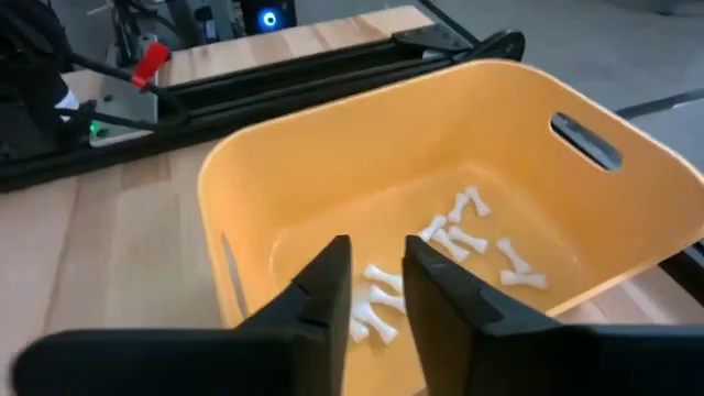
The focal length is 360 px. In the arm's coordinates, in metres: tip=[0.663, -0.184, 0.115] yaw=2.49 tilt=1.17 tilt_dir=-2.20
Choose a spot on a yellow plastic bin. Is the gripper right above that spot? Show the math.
Yellow plastic bin: at (462, 155)
Where the gripper would land: (381, 373)
Gap right in the image ≈ 0.068 m
Gap up in the image ≈ 0.143 m
Image right, in the arm's axes = (cos(yaw), sin(yaw)) = (cos(2.49), sin(2.49)) = (-0.795, 0.606)
Image up, in the arm's axes = (-sin(yaw), cos(yaw)) = (-0.606, -0.795)
Move = gap right · image right + gap up · image up = 0.068 · (-0.795, 0.606) + 0.143 · (-0.606, -0.795) = (-0.141, -0.072) m
Target = tip + move = (0.663, -0.184) + (-0.141, -0.072) = (0.522, -0.256) m
Length of the move = √((-0.141)² + (-0.072)²) = 0.158 m
Lined up (within 0.02 m)? 0.158 ≥ 0.02, so no
